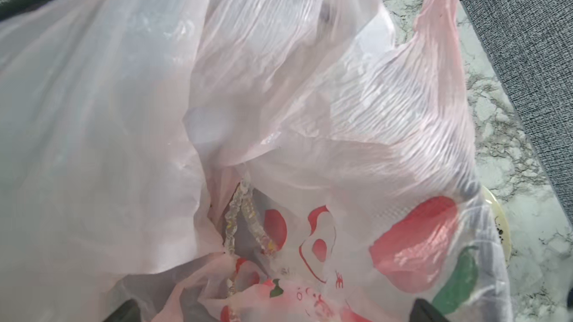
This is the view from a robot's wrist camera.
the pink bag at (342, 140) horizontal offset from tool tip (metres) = 0.04 right
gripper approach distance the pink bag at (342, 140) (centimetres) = 8
